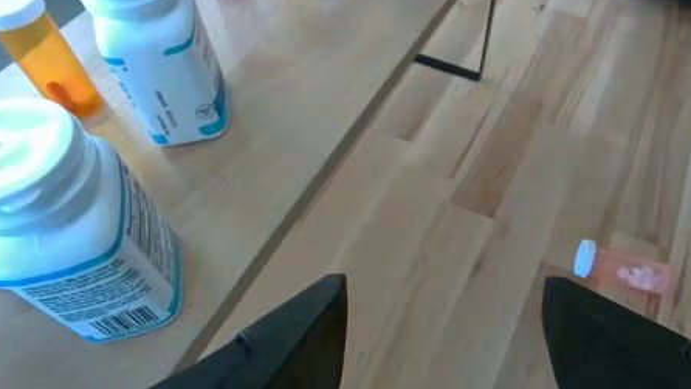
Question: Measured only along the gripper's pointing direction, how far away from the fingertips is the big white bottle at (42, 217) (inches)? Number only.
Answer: 1.4

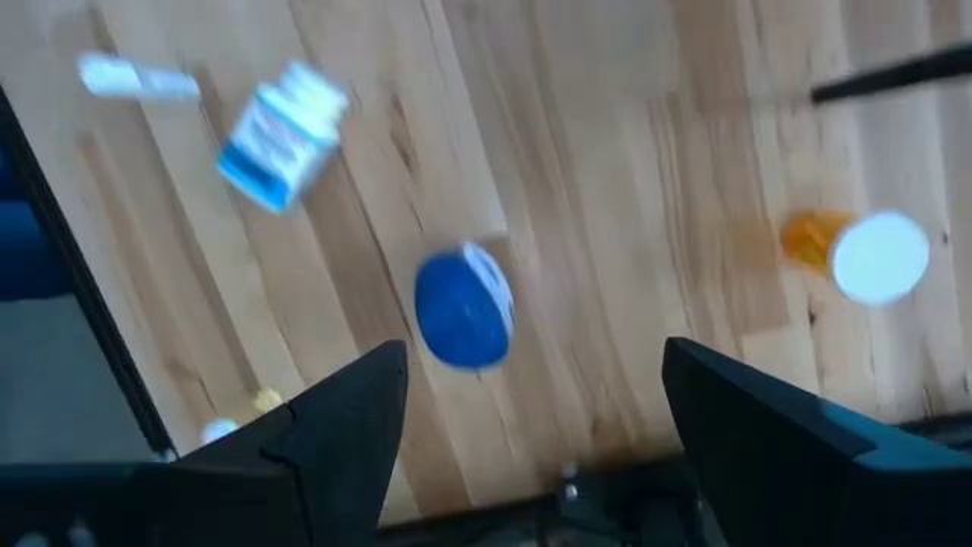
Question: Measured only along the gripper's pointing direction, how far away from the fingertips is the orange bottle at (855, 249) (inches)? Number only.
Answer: 5.6

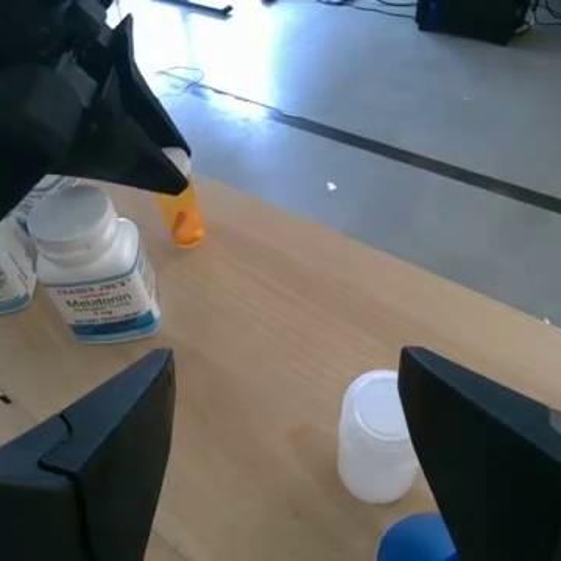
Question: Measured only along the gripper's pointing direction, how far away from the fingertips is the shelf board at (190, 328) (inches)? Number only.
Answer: 6.3

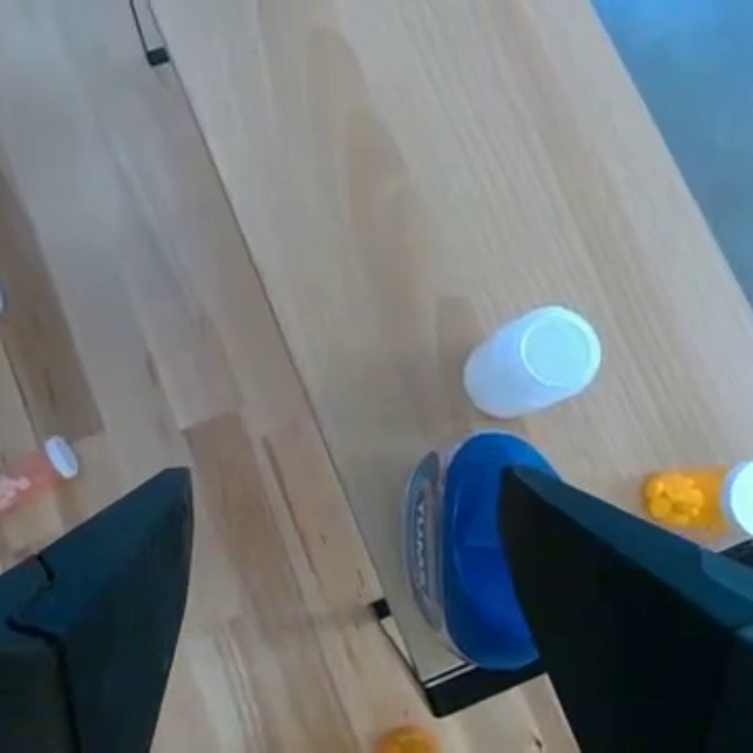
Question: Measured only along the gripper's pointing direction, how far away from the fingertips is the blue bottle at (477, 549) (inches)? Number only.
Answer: 2.7

